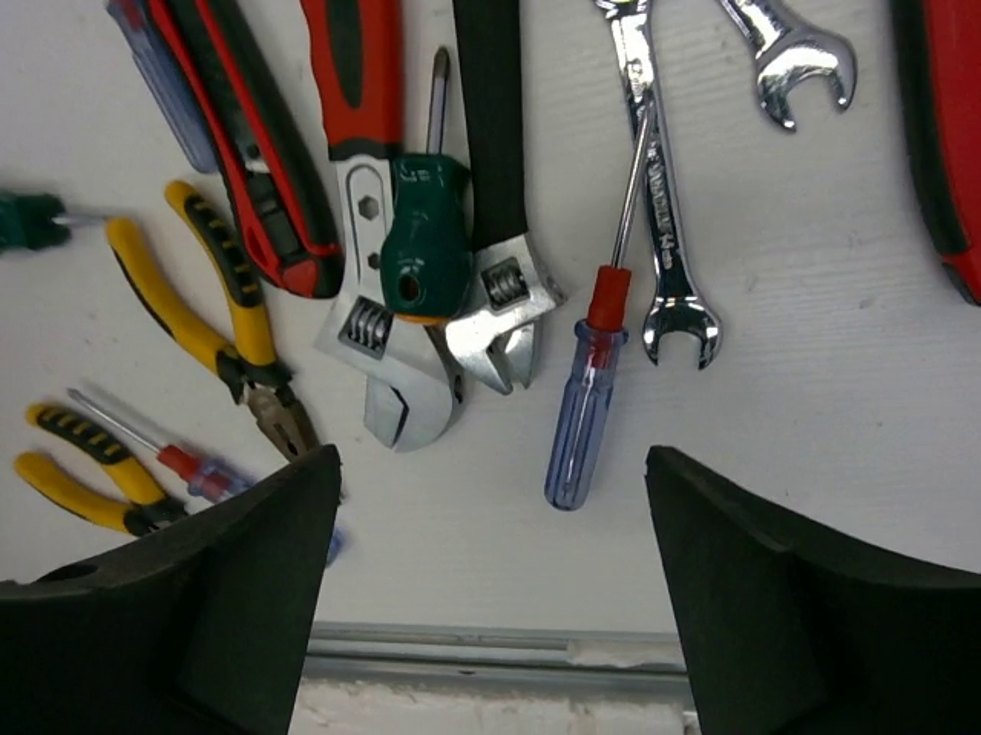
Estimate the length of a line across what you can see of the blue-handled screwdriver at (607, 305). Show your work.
Real size ~ 14.7 cm
Opposite edges: (557, 507), (651, 134)
Size in pixels = sqrt((651 - 557)**2 + (507 - 134)**2) = 385 px
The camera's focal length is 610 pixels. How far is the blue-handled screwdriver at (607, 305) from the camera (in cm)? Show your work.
Depth = focal length * real size / size in pixels = 610 * 14.7 / 385 = 23.3 cm
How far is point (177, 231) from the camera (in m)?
0.269
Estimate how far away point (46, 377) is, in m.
0.320
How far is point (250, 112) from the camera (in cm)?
22.4
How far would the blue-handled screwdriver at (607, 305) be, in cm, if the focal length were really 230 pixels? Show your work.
Depth = focal length * real size / size in pixels = 230 * 14.7 / 385 = 8.8 cm
